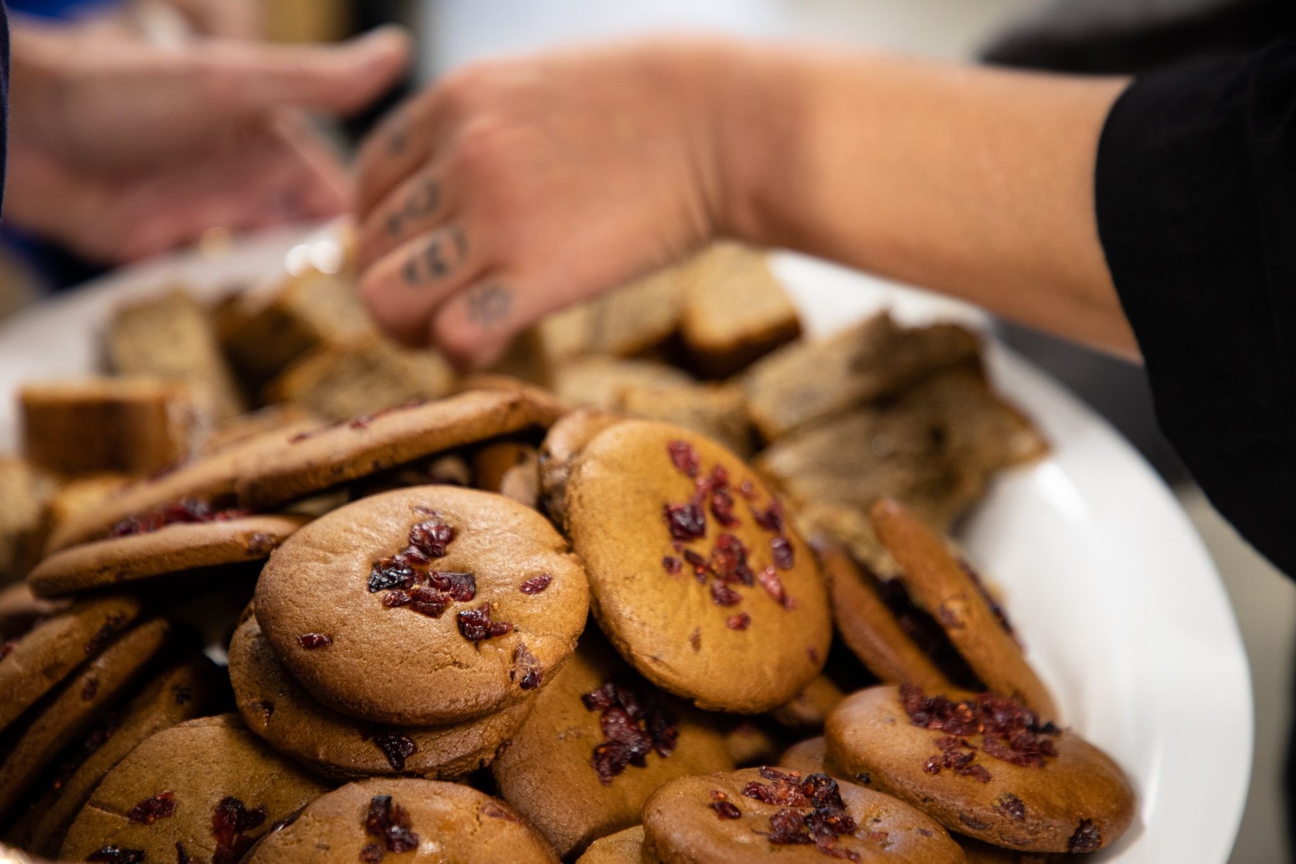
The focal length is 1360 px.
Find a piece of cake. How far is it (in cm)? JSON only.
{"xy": [847, 371], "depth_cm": 41.2}
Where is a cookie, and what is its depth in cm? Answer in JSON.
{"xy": [424, 605], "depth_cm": 25.8}
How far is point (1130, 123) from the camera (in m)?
0.315
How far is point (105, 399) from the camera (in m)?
0.395
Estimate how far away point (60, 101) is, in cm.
50.4
